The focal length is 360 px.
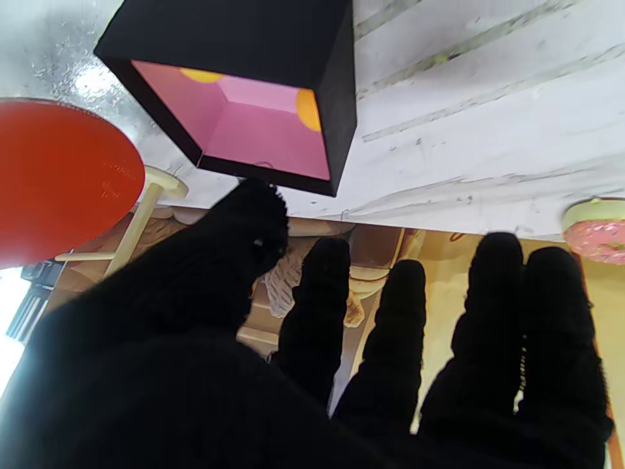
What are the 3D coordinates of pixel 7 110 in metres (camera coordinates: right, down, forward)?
(-0.187, -0.076, 0.237)

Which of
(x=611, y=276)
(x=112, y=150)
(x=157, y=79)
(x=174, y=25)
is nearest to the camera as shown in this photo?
(x=174, y=25)

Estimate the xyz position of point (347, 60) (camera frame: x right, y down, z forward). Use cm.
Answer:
(2.3, -11.3, 23.1)

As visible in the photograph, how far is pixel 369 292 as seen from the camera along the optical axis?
58.4 cm

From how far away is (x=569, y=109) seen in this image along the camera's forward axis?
23.1cm

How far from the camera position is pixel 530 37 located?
194 millimetres

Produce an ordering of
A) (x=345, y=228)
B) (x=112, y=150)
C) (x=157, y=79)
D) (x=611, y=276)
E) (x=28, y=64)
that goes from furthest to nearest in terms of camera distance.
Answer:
(x=345, y=228), (x=611, y=276), (x=28, y=64), (x=112, y=150), (x=157, y=79)

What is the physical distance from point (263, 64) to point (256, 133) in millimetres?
139

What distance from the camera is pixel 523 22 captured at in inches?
7.38

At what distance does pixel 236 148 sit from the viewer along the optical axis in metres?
0.322

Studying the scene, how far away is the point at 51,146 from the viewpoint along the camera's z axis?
0.858 feet

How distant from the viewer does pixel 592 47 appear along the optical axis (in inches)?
7.35

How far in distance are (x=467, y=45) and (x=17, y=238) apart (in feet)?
1.158

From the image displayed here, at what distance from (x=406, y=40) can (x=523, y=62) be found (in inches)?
2.92

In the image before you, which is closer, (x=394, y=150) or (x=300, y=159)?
(x=300, y=159)

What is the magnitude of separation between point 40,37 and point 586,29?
41.6cm

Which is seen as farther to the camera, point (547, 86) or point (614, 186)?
point (614, 186)

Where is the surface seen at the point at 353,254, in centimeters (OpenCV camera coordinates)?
(7.6, 3.6, 63.8)

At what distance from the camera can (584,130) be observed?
244mm

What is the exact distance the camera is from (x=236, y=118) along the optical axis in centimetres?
33.4

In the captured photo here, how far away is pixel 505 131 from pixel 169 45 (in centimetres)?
24.2

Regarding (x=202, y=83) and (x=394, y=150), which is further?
(x=394, y=150)

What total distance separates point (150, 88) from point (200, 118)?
0.063 meters
